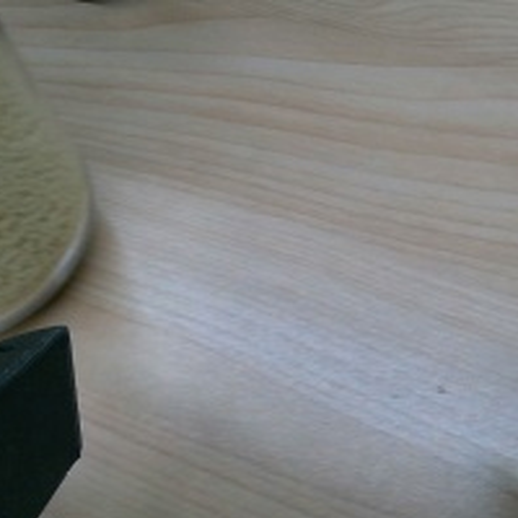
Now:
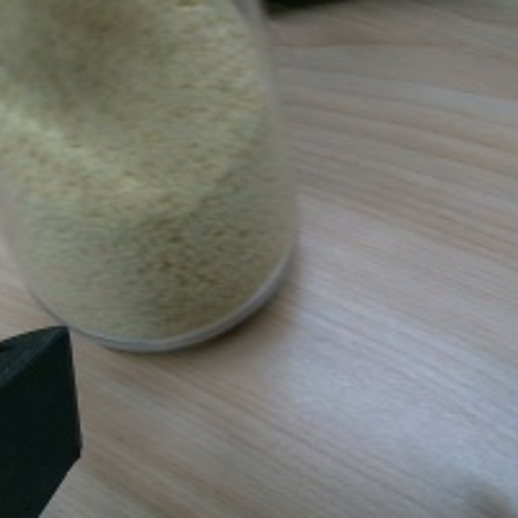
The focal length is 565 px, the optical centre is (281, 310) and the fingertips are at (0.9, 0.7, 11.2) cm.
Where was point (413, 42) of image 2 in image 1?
[239, 15]
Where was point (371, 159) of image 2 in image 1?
[188, 134]
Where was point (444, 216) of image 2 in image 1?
[257, 184]
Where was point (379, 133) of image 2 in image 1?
[197, 108]
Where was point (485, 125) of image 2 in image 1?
[304, 90]
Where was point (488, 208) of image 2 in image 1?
[301, 172]
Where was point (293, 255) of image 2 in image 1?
[94, 237]
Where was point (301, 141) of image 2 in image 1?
[121, 123]
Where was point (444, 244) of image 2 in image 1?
[256, 212]
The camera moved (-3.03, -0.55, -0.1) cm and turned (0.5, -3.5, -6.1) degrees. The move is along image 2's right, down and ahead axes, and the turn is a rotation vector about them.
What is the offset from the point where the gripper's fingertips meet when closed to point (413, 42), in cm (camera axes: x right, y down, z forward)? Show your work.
Match in image 1: (239, 15)
Lens distortion: small
Without the rotation = (239, 15) rotated by (-0.5, 3.5, 6.1) degrees = (305, 21)
Shift in x = 305 - 413 = -108 px
Pixels from centre = 305 - 281 = 24 px
Depth = (focal length * move right - pixels from centre * move ahead) / shift = (565 * (-3.03) - 24 * (-0.1)) / (-108) = (-1711.95 - (-2.4)) / (-108) = -1709.55 / (-108) = 15.8 cm
Right of the camera = (x - centre x) * depth / focal length = (413 - 281) * 15.8 / 565 = 3.7 cm
Down from the camera = (y - centre y) * depth / focal length = (42 - 310) * 15.8 / 565 = -7.5 cm
From the fingertips = (right, down, depth) - fingertips = (3.7, -7.5, 15.8) - (0.9, 0.7, 11.2) = (2.8, -8.2, 4.6) cm
Is that point where the fingertips would close? no
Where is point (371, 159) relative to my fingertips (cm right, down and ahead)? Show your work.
Match in image 1: (188, 134)
Lens distortion: small
Without the rotation = (188, 134) rotated by (-0.5, 3.5, 6.1) degrees = (242, 134)
Shift in x = 242 - 371 = -129 px
Pixels from centre = 242 - 281 = -39 px
Depth = (focal length * move right - pixels from centre * move ahead) / shift = (565 * (-3.03) - (-39) * (-0.1)) / (-129) = (-1711.95 - 3.9) / (-129) = -1715.85 / (-129) = 13.3 cm
Right of the camera = (x - centre x) * depth / focal length = (371 - 281) * 13.3 / 565 = 2.1 cm
Down from the camera = (y - centre y) * depth / focal length = (159 - 310) * 13.3 / 565 = -3.6 cm
From the fingertips = (right, down, depth) - fingertips = (2.1, -3.6, 13.3) - (0.9, 0.7, 11.2) = (1.2, -4.3, 2.1) cm
Is that point where the fingertips would close? no
